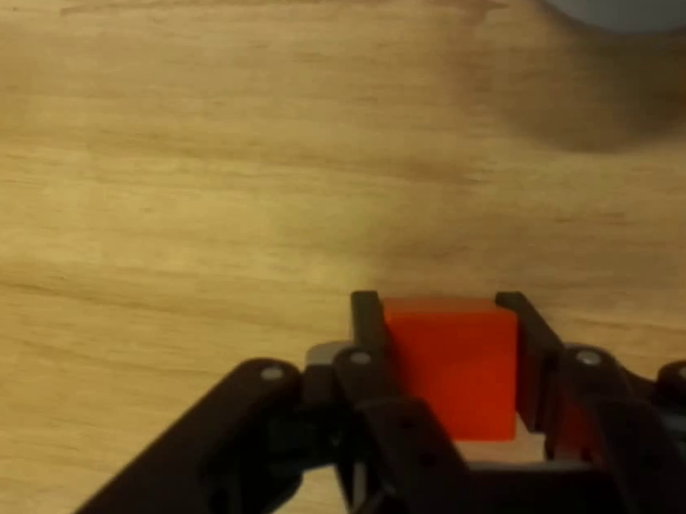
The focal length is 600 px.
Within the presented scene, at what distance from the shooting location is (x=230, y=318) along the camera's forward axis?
0.19 meters

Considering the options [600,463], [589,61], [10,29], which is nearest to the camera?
[600,463]

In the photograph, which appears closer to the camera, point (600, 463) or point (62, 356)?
point (600, 463)

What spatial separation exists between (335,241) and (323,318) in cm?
2.4

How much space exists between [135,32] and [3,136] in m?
0.06

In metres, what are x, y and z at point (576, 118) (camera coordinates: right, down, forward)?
(0.064, -0.038, 0.168)

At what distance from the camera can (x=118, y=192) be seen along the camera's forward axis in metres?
0.19

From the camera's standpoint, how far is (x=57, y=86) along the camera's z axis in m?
0.19

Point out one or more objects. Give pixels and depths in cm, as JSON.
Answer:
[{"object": "red cube block", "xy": [455, 377], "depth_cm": 14.7}]

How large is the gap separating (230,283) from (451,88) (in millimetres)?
88

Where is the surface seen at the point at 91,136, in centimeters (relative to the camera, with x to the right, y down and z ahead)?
(-8.1, -3.9, 19.1)

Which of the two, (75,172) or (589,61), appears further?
(75,172)

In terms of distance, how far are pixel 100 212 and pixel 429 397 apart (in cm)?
11.9

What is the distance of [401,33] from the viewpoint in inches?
6.84

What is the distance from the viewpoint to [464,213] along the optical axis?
174 millimetres

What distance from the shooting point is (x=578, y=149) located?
0.17 m

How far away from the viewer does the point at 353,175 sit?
0.18m

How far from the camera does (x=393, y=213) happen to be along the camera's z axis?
17.7cm
